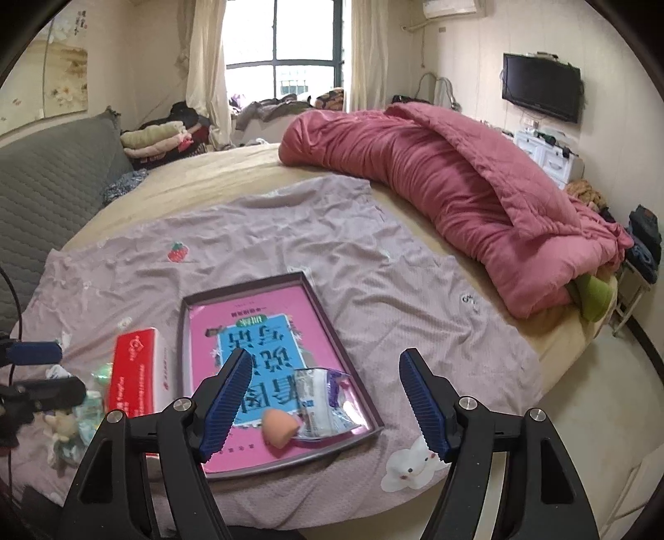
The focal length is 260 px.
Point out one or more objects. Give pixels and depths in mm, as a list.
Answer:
- peach makeup sponge (280,428): 239 mm
- red tissue pack (135,374): 224 mm
- white plastic packet (320,399): 266 mm
- pink quilt (457,187): 524 mm
- shallow box tray (311,329): 396 mm

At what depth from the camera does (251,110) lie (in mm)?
2321

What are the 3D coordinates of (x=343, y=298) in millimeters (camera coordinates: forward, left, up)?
(430, -27, -24)

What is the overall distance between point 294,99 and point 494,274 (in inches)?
125.78

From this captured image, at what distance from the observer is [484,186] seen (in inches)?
19.14

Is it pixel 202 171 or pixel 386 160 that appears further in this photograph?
pixel 202 171

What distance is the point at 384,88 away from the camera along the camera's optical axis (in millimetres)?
2488

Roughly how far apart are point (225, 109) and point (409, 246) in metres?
2.568

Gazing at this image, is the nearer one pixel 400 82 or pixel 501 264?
pixel 501 264

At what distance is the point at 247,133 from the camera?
247.0 centimetres

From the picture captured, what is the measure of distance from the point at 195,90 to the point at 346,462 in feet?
10.001

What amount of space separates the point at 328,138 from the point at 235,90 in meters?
2.764

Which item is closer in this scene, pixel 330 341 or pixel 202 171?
pixel 330 341

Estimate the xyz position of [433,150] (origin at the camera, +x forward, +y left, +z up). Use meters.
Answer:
(0.601, -0.294, 0.374)

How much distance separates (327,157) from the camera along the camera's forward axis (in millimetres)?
989

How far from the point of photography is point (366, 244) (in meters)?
0.538

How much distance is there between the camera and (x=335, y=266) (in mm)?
496

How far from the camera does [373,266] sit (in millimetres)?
501
